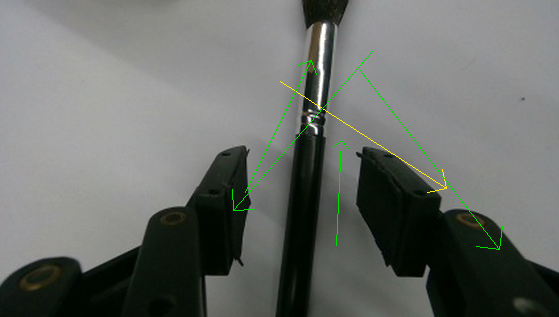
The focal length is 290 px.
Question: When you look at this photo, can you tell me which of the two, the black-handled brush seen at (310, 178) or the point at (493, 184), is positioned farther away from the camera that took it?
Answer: The more distant is the point at (493, 184).

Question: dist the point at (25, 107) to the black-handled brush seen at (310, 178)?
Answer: 12.9 centimetres

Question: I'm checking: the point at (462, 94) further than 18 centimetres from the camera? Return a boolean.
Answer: False

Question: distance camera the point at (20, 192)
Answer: Roughly 12.1 centimetres from the viewpoint.

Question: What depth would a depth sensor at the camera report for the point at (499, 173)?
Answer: The point at (499, 173) sits about 11.9 centimetres away.

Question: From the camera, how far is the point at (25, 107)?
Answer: About 12.6 centimetres from the camera.

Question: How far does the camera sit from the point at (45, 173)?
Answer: About 12.2 centimetres from the camera.

